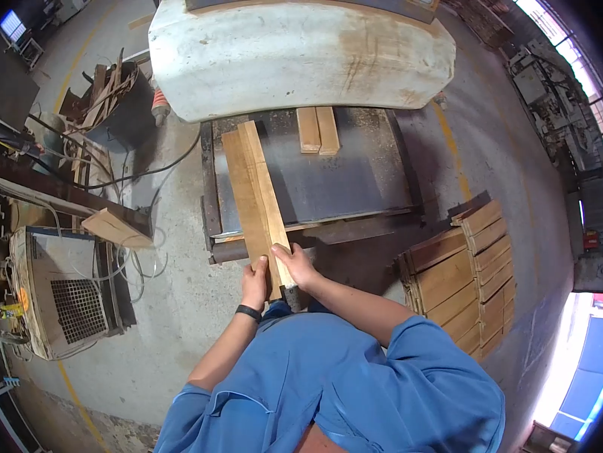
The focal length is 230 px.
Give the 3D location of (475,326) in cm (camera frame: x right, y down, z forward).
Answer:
(123.7, 67.0, 117.9)

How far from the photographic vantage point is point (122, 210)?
102.6 cm

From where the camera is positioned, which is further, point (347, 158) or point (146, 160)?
point (146, 160)

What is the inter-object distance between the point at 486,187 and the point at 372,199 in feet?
6.970

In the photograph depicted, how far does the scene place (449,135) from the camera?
1.845m

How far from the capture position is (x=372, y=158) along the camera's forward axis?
720mm

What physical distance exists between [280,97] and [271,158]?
0.646 feet

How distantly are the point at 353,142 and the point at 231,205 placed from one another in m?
0.435

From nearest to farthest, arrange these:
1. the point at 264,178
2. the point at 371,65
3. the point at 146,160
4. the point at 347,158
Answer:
1. the point at 371,65
2. the point at 264,178
3. the point at 347,158
4. the point at 146,160

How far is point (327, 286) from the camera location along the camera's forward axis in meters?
0.486

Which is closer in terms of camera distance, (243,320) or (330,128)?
(243,320)

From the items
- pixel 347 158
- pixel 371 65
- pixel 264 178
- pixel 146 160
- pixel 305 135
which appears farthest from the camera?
pixel 146 160

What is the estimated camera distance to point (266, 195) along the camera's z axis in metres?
0.576

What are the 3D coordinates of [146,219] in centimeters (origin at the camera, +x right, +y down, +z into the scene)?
(-106.7, -6.2, 135.1)

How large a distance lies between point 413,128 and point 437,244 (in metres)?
1.150

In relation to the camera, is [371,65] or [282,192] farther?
[282,192]

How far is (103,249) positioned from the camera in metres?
1.097

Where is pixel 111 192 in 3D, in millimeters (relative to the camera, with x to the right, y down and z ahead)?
(-1463, -291, 1341)

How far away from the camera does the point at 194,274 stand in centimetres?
137.2

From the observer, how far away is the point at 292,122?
692 mm

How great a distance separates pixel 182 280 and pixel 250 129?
1168mm

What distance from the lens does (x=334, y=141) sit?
25.71 inches

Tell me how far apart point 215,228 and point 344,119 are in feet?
1.790
